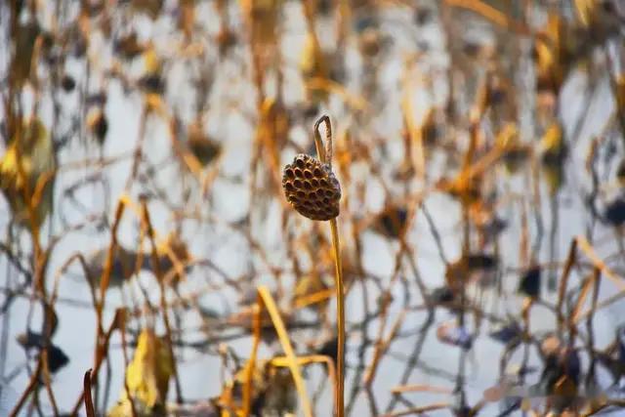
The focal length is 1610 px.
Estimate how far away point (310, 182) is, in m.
2.178
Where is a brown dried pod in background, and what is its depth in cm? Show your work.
Location: (312, 187)
Opposite edges: (293, 159), (332, 218)
Size in the image = √((332 - 293)² + (218 - 159)²) = 71 px
Actual size ≈ 9.5 cm
Distance = focal length × actual size / size in the image = 1610 × 9.5 / 71 = 215.4 cm
